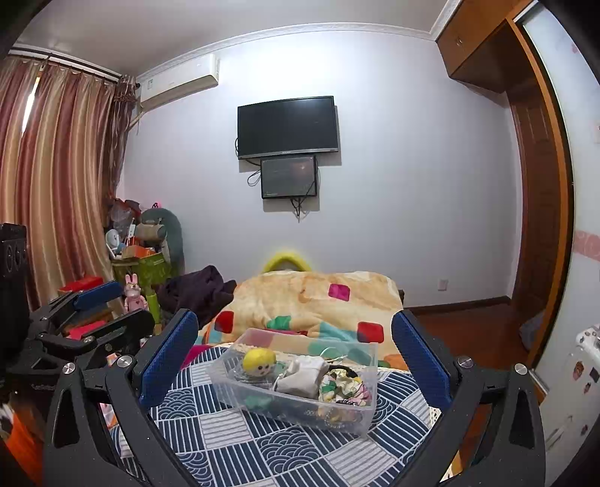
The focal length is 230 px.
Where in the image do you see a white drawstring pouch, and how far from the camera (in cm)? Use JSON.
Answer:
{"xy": [304, 378], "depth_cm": 29.8}

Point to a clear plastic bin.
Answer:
(300, 408)

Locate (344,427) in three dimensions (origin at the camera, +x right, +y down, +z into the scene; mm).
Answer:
(70, 245, 244)

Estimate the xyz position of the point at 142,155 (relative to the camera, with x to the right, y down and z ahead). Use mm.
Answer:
(-1431, -889, 1726)

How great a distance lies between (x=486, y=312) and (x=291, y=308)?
74.25 inches

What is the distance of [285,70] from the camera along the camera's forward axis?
55.86 inches

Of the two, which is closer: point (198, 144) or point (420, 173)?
point (420, 173)

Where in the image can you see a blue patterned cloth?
[263,450]

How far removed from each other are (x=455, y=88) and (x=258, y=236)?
82.61 inches

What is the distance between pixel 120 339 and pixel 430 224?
1817 mm

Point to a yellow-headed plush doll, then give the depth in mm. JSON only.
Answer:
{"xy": [259, 362], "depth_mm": 310}

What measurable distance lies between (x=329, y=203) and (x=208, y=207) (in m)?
0.94

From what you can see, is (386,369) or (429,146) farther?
(429,146)

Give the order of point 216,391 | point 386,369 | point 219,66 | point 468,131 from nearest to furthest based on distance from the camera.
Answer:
point 216,391 → point 386,369 → point 468,131 → point 219,66

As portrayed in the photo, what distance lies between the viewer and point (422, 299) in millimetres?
1641

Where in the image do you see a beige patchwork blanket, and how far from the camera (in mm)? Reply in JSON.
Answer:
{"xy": [319, 296], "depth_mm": 853}

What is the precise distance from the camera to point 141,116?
1657 mm

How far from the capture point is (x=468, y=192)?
4.585 feet

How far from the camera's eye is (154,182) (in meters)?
1.76

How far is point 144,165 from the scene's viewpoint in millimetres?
1741

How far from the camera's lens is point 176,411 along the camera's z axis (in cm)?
27.8

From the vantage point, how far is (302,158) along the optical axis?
1484 millimetres
